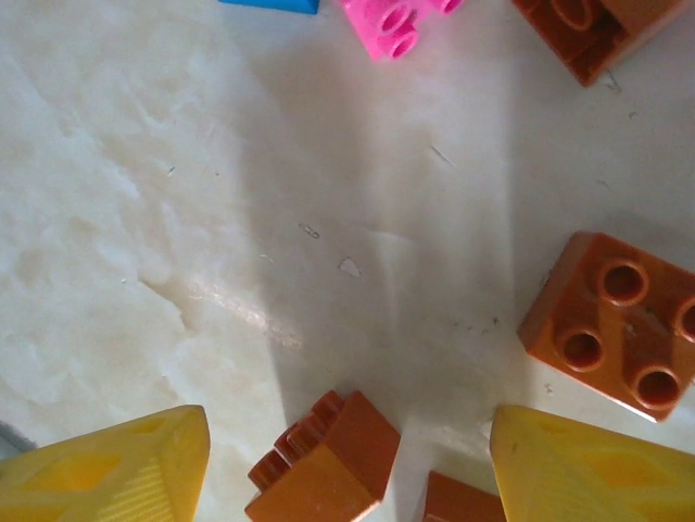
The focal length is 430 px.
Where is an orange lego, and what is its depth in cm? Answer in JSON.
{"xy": [609, 321], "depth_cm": 9.2}
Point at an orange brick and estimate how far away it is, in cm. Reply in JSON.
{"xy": [590, 33], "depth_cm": 9.7}
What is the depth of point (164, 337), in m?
0.14
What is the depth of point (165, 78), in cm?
13.4
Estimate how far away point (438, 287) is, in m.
0.12
